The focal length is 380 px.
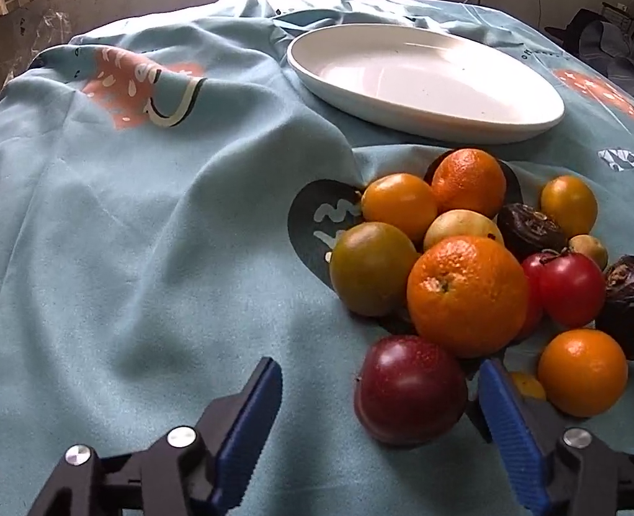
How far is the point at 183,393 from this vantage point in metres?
0.139

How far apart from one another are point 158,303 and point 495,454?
0.498 ft

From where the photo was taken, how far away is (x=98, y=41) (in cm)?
40.1

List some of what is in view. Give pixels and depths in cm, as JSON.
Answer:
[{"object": "dark red fruit", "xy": [410, 389], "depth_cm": 11.2}]

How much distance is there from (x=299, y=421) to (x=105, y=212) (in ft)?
0.532

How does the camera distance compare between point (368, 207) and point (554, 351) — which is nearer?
point (554, 351)

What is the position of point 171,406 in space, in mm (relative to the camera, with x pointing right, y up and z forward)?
(-60, -57, 136)

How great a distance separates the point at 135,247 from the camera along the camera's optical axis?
18.7 cm

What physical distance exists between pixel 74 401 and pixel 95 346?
0.092 feet

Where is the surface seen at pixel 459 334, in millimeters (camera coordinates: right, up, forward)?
(50, -27, 125)

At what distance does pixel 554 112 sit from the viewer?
10.33 inches

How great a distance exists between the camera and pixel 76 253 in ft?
0.590

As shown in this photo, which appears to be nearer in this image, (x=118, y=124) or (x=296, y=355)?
(x=296, y=355)

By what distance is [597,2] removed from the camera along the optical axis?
93.7cm

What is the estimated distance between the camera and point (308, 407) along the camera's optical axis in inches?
5.24

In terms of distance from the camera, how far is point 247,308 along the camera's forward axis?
16.4 centimetres

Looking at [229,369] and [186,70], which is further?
[186,70]

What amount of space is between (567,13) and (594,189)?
140.6cm
